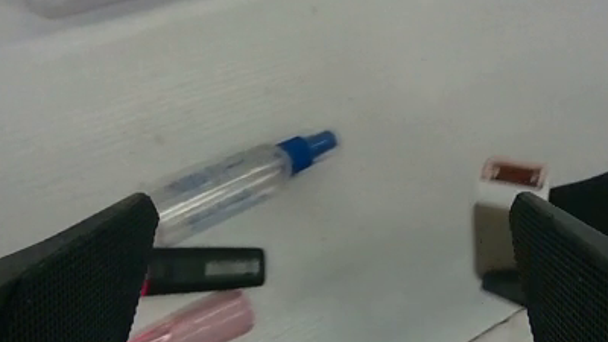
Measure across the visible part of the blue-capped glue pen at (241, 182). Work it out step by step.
Real span ≈ 3.1 cm
Edge pixels: (229, 157), (252, 204)
Span in the image = √((252 − 229)² + (204 − 157)²) = 52 px
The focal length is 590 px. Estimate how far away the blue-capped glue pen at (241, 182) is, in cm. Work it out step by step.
Depth = focal length × real span ÷ span in the image = 590 × 3.1 ÷ 52 = 35.2 cm
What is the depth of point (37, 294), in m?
0.096
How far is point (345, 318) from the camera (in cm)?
40.0
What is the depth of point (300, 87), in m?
0.412
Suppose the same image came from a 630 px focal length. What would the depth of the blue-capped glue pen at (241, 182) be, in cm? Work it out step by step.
Depth = focal length × real span ÷ span in the image = 630 × 3.1 ÷ 52 = 37.6 cm
